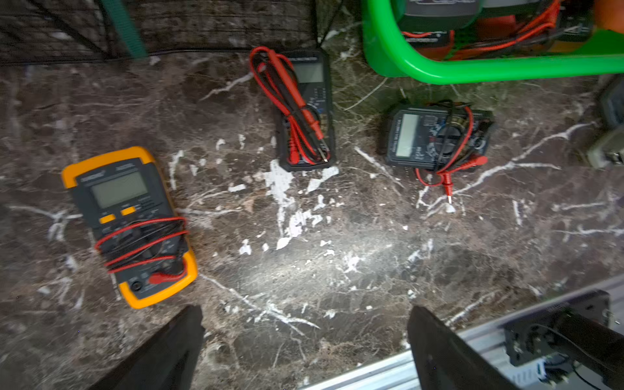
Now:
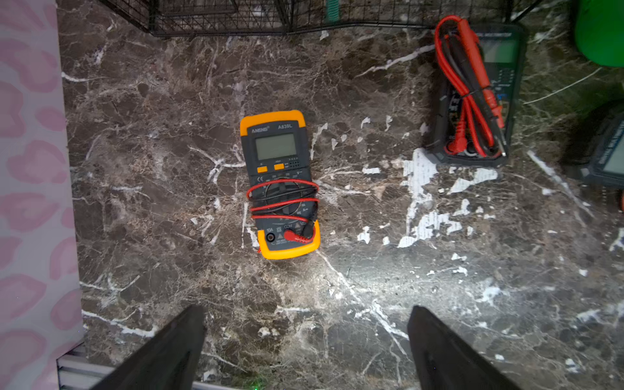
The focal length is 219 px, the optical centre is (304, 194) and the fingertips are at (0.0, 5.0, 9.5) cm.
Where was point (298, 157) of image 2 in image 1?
[150, 195]
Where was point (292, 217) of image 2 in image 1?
[157, 258]
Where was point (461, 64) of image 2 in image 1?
[279, 89]
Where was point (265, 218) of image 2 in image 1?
[124, 269]
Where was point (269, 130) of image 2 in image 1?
[105, 175]
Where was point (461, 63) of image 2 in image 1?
[279, 87]
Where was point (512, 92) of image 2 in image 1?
[327, 106]
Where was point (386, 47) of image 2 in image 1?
[222, 69]
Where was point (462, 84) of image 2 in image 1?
[283, 106]
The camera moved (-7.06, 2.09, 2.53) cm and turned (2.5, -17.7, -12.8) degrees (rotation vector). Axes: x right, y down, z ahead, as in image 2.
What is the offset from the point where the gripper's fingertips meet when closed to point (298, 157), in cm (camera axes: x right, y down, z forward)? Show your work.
Match in image 1: (150, 195)
Lens distortion: small
With the camera's turn undone = (150, 195) rotated by (-2.5, 17.7, 12.8) degrees = (237, 181)
Disparity in x = 237 − 298 = -61 px
Pixels from centre = 237 − 304 = -67 px
Depth = (focal length × move right − pixels from centre × move ahead) ÷ disparity = (219 × (-7.06) − (-67) × 2.53) ÷ (-61) = (-1546.14 − (-169.51)) ÷ (-61) = -1376.63 ÷ (-61) = 22.6 cm
Right of the camera ≈ -0.7 cm
Down from the camera ≈ -3.6 cm
Offset = (right, down, depth) − fingertips = (-0.7, -3.6, 22.6) − (0.0, 5.0, 9.5) = (-0.7, -8.6, 13.1) cm
Between the fingers? no
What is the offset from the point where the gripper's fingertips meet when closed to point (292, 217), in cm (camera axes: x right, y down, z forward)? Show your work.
Match in image 1: (157, 258)
Lens distortion: small
With the camera's turn undone = (157, 258) rotated by (-2.5, 17.7, 12.8) degrees = (230, 236)
Disparity in x = 230 − 292 = -62 px
Pixels from centre = 230 − 304 = -74 px
Depth = (focal length × move right − pixels from centre × move ahead) ÷ disparity = (219 × (-7.06) − (-74) × 2.53) ÷ (-62) = (-1546.14 − (-187.22)) ÷ (-62) = -1358.92 ÷ (-62) = 21.9 cm
Right of the camera = (x − centre x) × depth ÷ focal length = (292 − 304) × 21.9 ÷ 219 = -1.2 cm
Down from the camera = (y − centre y) × depth ÷ focal length = (217 − 194) × 21.9 ÷ 219 = 2.3 cm
Offset = (right, down, depth) − fingertips = (-1.2, 2.3, 21.9) − (0.0, 5.0, 9.5) = (-1.2, -2.7, 12.4) cm
Between the fingers? no
